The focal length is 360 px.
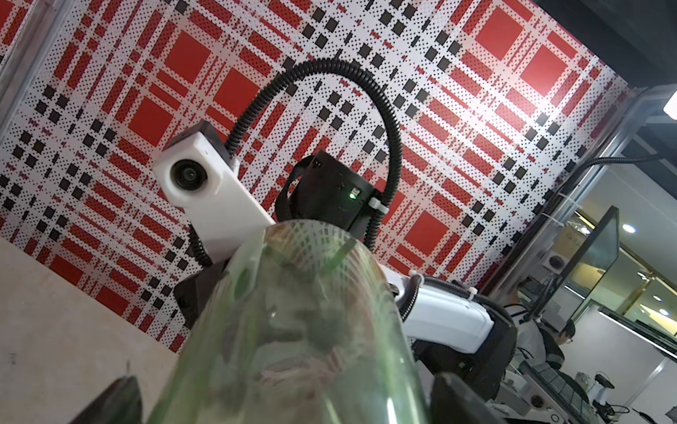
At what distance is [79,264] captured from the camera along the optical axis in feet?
2.273

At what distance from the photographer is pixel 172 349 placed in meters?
0.760

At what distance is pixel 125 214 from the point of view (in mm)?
688

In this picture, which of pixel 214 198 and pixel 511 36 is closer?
pixel 214 198

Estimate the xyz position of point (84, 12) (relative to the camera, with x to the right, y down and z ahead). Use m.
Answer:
(-0.487, -0.357, 0.601)

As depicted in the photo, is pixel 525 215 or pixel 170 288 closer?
pixel 170 288

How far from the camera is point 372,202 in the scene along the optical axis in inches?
11.74

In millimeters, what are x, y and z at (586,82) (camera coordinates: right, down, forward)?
(474, -240, 772)

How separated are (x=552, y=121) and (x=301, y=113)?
0.497 m

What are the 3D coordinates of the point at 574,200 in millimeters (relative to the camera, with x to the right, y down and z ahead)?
(459, -25, 795)

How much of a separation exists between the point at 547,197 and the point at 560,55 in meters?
0.262

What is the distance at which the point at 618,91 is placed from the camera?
78.7 cm

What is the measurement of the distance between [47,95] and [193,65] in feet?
0.982

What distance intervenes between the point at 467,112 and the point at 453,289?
0.394m

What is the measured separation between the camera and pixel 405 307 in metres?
0.428

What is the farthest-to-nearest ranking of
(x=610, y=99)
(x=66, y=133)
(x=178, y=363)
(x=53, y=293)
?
1. (x=610, y=99)
2. (x=66, y=133)
3. (x=53, y=293)
4. (x=178, y=363)

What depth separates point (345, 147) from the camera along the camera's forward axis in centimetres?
72.6

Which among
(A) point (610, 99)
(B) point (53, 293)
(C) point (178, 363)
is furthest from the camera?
(A) point (610, 99)

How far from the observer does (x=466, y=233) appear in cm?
80.1

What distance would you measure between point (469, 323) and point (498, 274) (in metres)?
0.391

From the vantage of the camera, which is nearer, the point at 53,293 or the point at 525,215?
the point at 53,293

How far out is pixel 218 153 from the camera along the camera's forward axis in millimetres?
202

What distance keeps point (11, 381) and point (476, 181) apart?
0.842 metres
